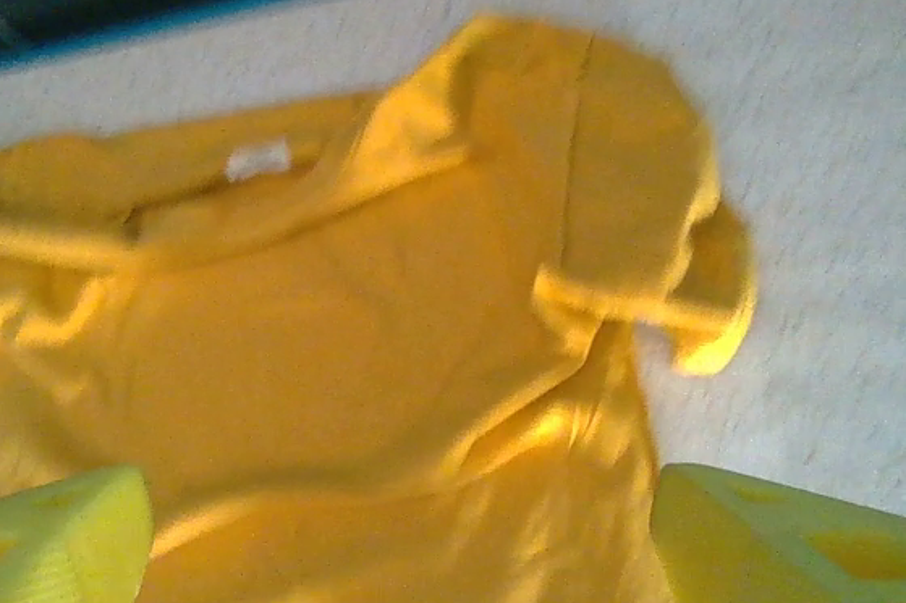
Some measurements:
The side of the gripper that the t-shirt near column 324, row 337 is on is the left.
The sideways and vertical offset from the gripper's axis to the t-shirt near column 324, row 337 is 4.4 centimetres to the left and 14.2 centimetres down.
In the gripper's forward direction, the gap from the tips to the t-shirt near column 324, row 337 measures 26.2 centimetres.
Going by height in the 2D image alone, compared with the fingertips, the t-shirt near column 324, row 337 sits higher.
